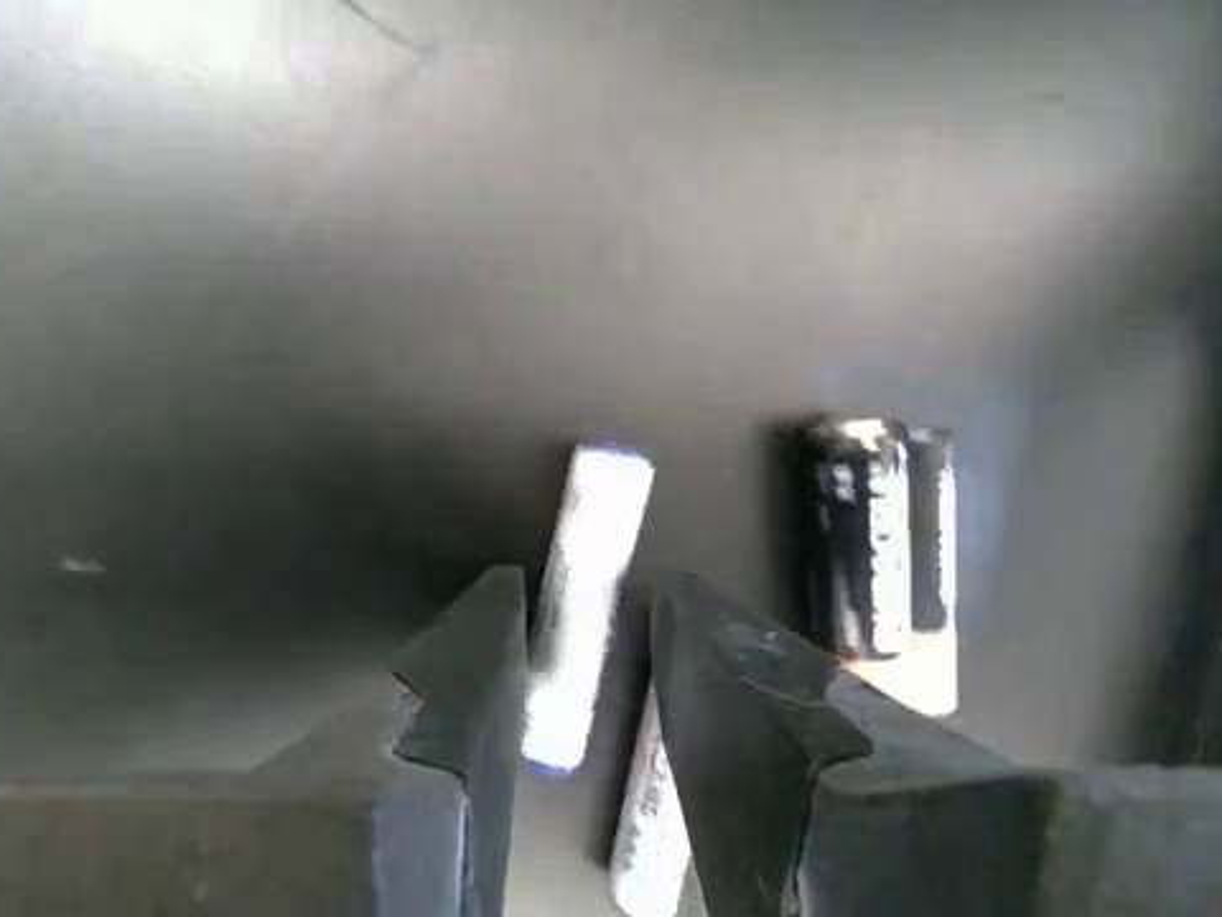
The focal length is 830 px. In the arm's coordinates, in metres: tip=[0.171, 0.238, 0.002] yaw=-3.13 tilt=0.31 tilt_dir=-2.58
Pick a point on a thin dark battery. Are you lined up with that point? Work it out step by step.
Thin dark battery: at (933, 472)
Where the gripper would land: (582, 603)
Error right in the image ≈ 0.050 m
Error up in the image ≈ 0.015 m
Image right, in the arm's axes = (cos(yaw), sin(yaw)) = (cos(-3.13), sin(-3.13)) = (-1.000, -0.012)
Image up, in the arm's axes = (-sin(yaw), cos(yaw)) = (0.012, -1.000)
Move = error right × image right + error up × image up = 0.050 × (-1.000, -0.012) + 0.015 × (0.012, -1.000) = (-0.050, -0.016) m
New position = tip + move = (0.171, 0.238) + (-0.050, -0.016) = (0.121, 0.222) m
Distance to move = √((-0.050)² + (-0.016)²) = 0.052 m
Lined up (within 0.02 m)? 0.052 ≥ 0.02, so no
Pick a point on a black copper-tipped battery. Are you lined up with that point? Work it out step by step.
Black copper-tipped battery: at (859, 444)
Where the gripper would land: (582, 603)
Error right in the image ≈ 0.037 m
Error up in the image ≈ 0.021 m
Image right, in the arm's axes = (cos(yaw), sin(yaw)) = (cos(-3.13), sin(-3.13)) = (-1.000, -0.012)
Image up, in the arm's axes = (-sin(yaw), cos(yaw)) = (0.012, -1.000)
Move = error right × image right + error up × image up = 0.037 × (-1.000, -0.012) + 0.021 × (0.012, -1.000) = (-0.037, -0.021) m
New position = tip + move = (0.171, 0.238) + (-0.037, -0.021) = (0.134, 0.217) m
Distance to move = √((-0.037)² + (-0.021)²) = 0.043 m
Lined up (within 0.02 m)? 0.043 ≥ 0.02, so no
